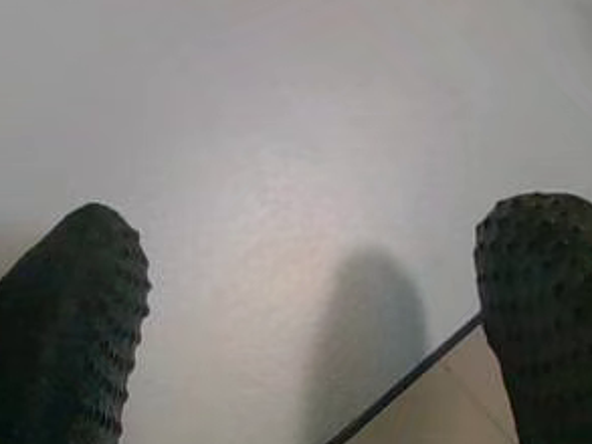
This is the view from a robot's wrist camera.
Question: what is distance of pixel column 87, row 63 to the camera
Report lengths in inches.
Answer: Approx. 5.0 in

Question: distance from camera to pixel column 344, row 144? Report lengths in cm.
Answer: Approx. 14.3 cm

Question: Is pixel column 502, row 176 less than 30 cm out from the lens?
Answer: Yep

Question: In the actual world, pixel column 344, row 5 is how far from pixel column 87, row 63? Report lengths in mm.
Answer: Approx. 59 mm

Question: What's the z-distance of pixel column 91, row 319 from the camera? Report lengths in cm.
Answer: Approx. 9.3 cm

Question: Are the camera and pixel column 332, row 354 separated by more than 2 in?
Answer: Yep

